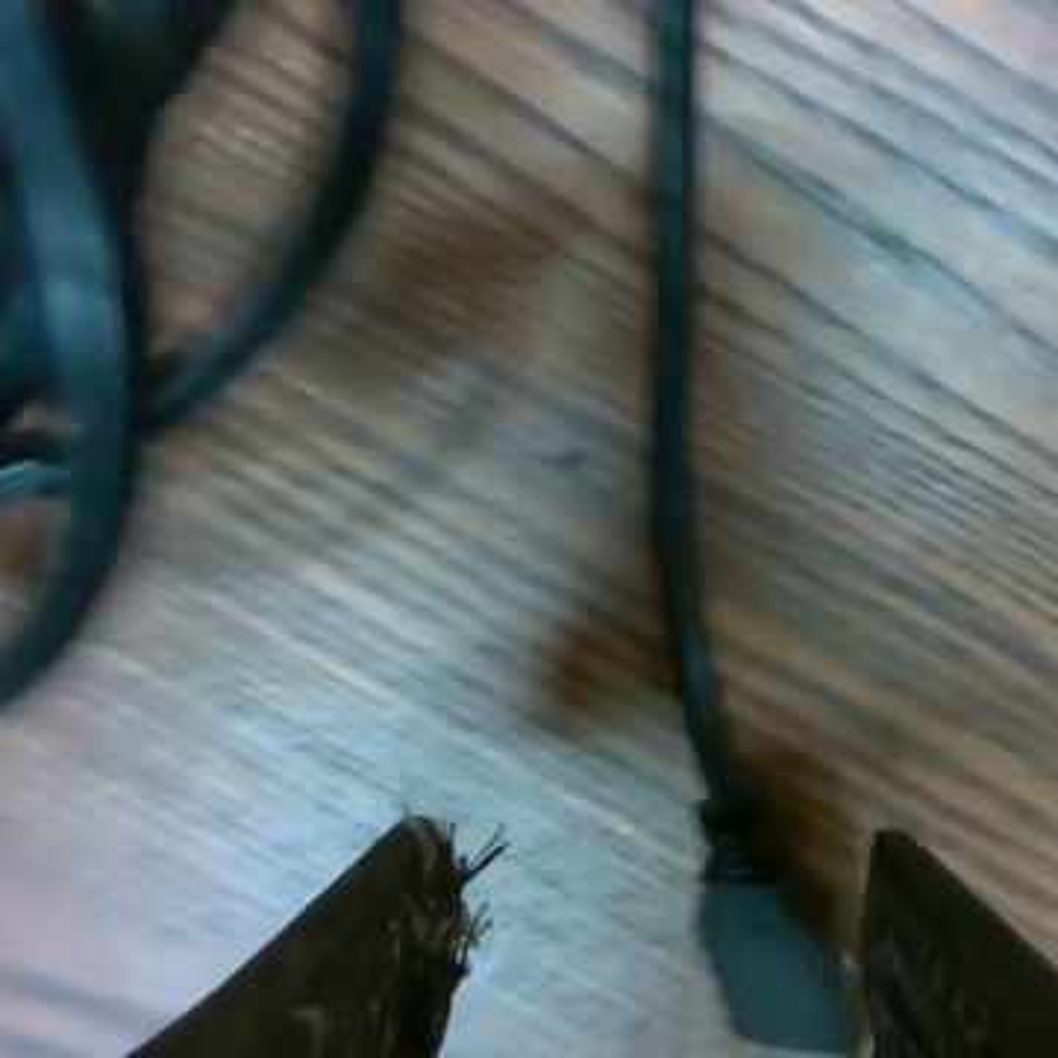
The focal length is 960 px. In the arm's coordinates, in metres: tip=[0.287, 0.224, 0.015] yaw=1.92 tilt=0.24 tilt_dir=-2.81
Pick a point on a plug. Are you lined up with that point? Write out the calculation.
Plug: pixel (768, 956)
Where the gripper would land: (672, 770)
Error right in the picture ~ 0.013 m
Error up in the picture ~ -0.024 m
Picture right, in the arm's axes = (cos(yaw), sin(yaw)) = (cos(1.92), sin(1.92)) = (-0.342, 0.940)
Picture up, in the arm's axes = (-sin(yaw), cos(yaw)) = (-0.940, -0.342)
Move = error right * picture right + error up * picture up = 0.013 * (-0.342, 0.940) + (-0.024) * (-0.940, -0.342) = (0.018, 0.020) m
Target = tip + move = (0.287, 0.224) + (0.018, 0.020) = (0.305, 0.244) m
Length of the move = sqrt(0.018**2 + 0.020**2) = 0.027 m
Lined up (within 0.02 m)? 0.027 >= 0.02, so no
